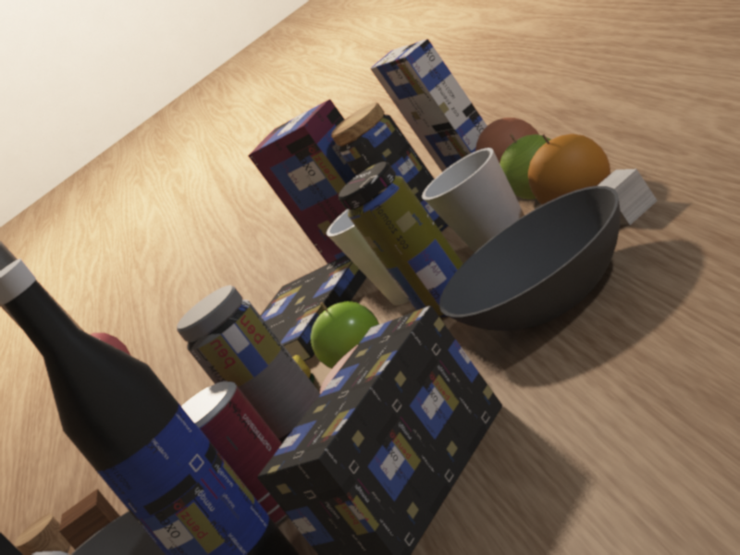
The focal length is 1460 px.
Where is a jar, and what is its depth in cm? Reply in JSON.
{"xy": [248, 358], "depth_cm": 122.7}
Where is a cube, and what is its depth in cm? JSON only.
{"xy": [86, 518], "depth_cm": 136.2}
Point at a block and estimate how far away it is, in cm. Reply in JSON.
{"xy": [630, 193], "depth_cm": 124.8}
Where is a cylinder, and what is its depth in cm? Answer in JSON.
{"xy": [42, 536], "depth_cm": 143.6}
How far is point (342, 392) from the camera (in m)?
1.028
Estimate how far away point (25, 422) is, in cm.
203.6
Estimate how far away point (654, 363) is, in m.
1.002
